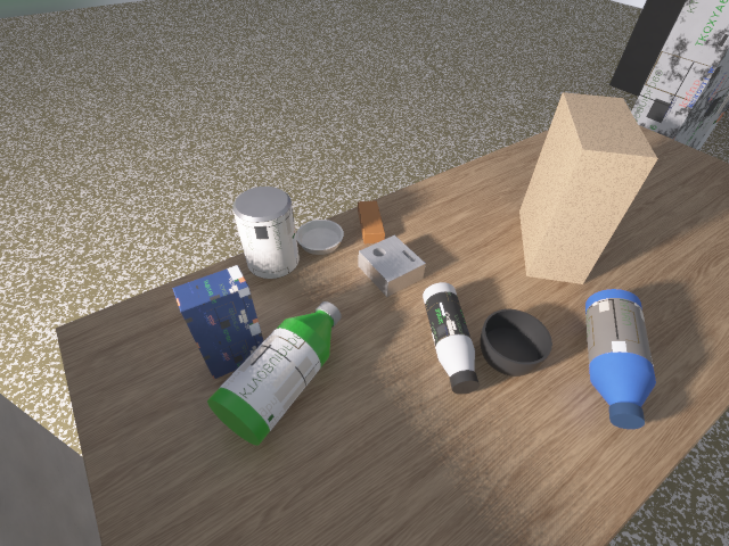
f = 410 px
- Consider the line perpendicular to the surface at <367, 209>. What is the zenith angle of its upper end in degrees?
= 0
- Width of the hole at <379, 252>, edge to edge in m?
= 0.02
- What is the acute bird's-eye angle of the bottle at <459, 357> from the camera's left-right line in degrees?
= 85
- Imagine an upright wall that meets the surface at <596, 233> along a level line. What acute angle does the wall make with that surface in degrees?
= 0
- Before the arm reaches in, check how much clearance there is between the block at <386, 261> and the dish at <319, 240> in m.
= 0.04
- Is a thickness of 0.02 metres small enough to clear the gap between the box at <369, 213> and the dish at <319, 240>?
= Yep
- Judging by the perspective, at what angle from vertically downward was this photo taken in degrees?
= 44
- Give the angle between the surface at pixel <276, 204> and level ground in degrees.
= 0
